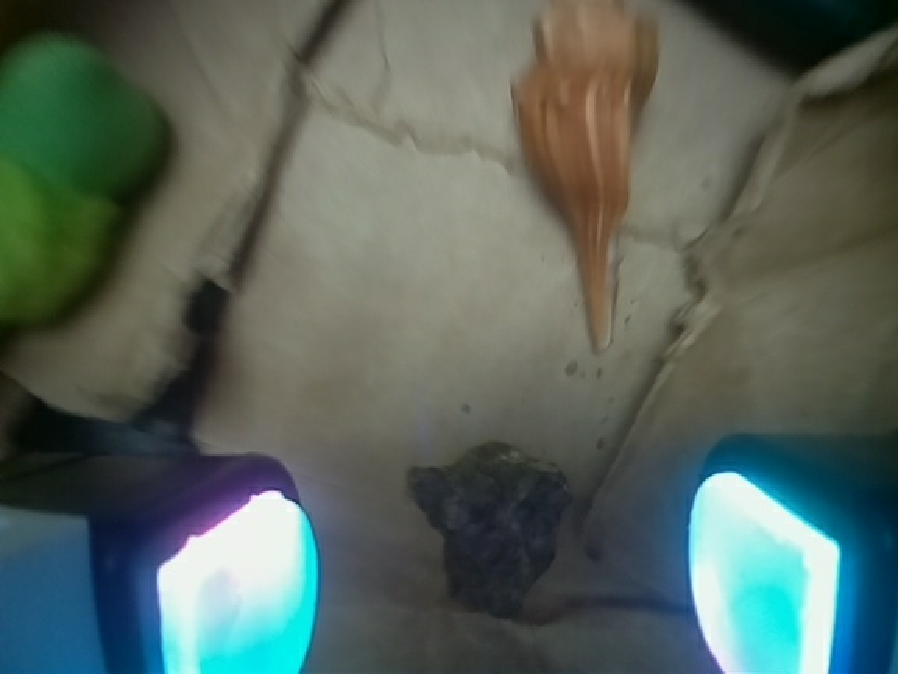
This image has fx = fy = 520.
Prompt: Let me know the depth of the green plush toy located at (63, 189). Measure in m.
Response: 0.095 m.

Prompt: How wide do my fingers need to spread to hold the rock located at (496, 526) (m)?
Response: 0.028 m.

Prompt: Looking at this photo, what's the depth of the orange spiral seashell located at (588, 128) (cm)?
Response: 9.1 cm.

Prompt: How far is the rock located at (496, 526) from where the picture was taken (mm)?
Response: 101 mm.

